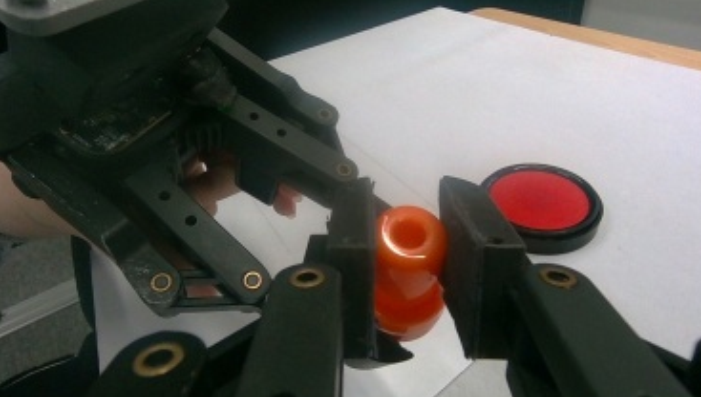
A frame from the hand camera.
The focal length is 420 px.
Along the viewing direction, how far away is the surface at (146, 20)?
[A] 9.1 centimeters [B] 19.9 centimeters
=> A
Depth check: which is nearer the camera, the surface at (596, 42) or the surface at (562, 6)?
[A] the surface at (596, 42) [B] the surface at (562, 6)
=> A
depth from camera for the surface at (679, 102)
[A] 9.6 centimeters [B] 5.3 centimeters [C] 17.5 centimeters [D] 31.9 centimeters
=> D
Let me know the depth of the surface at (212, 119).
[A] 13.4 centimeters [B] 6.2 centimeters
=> A
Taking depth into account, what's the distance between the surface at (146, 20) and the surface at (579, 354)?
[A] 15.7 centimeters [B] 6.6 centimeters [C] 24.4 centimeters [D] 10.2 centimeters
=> D
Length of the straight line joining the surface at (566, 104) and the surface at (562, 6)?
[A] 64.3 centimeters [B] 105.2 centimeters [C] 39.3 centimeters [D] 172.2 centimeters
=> B
